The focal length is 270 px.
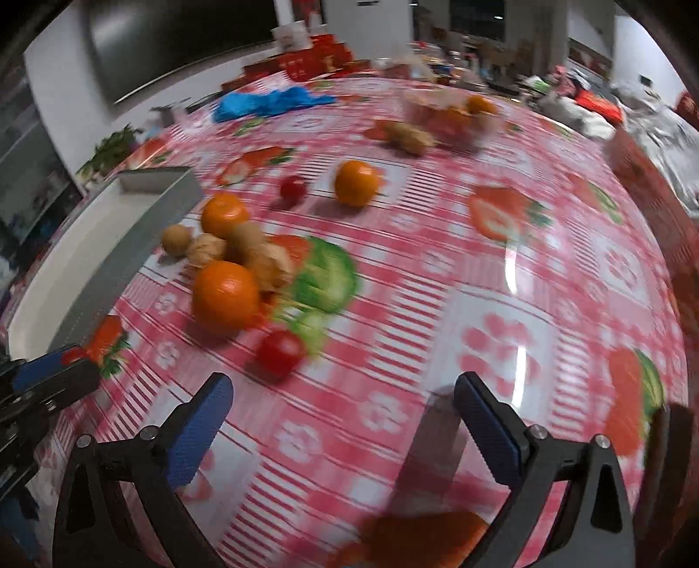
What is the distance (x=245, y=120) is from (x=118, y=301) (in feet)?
1.218

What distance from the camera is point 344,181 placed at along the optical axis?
0.581 ft

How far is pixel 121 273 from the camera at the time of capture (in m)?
0.165

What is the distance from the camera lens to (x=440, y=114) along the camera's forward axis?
0.224m

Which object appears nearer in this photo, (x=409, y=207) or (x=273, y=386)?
(x=273, y=386)

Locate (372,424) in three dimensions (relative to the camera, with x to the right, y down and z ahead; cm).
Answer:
(1.1, 6.2, 10.8)

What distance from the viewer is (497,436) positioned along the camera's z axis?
69 mm

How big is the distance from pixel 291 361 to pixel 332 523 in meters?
0.078

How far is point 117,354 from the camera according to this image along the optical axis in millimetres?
135

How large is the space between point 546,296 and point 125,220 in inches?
16.18

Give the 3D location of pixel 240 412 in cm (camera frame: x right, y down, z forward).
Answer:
(-5.3, 6.3, 11.4)

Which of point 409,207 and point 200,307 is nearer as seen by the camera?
point 200,307

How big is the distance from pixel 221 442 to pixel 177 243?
0.466 ft

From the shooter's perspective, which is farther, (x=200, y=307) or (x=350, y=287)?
(x=350, y=287)

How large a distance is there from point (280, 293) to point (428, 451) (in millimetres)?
116

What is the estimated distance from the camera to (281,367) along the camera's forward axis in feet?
0.376

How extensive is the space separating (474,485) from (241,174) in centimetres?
31.2

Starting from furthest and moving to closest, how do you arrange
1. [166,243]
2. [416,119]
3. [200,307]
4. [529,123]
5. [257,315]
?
[529,123] → [416,119] → [166,243] → [257,315] → [200,307]

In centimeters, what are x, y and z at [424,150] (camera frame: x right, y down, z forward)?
(7.4, -13.1, 23.5)

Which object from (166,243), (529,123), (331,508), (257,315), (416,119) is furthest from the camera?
(529,123)

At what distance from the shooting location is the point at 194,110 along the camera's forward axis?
139.7 centimetres

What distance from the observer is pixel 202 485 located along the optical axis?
0.295 ft

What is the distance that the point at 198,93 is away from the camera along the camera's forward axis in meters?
1.468
